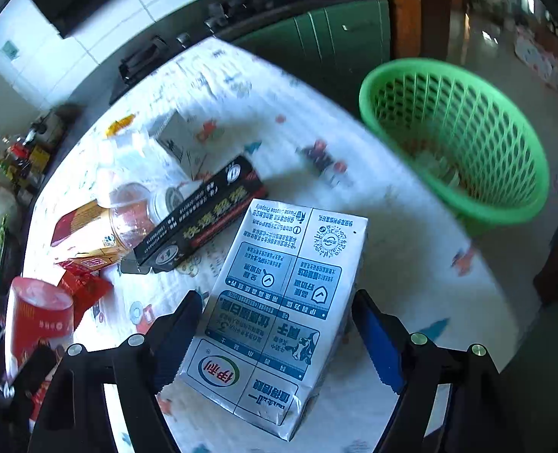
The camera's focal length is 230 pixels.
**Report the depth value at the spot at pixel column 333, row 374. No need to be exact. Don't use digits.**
One hundred twenty-one millimetres

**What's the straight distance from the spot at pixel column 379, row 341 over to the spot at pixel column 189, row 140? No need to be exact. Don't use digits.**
Two hundred eighteen millimetres

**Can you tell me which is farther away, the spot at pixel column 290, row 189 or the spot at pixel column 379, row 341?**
The spot at pixel column 290, row 189

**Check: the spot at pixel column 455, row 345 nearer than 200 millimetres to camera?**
Yes

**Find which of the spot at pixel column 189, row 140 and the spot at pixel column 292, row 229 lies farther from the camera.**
The spot at pixel column 189, row 140

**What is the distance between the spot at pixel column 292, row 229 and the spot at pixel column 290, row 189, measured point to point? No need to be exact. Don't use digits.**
Seventy-nine millimetres

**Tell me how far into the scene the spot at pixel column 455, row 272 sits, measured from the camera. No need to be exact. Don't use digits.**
One hundred twenty-three millimetres

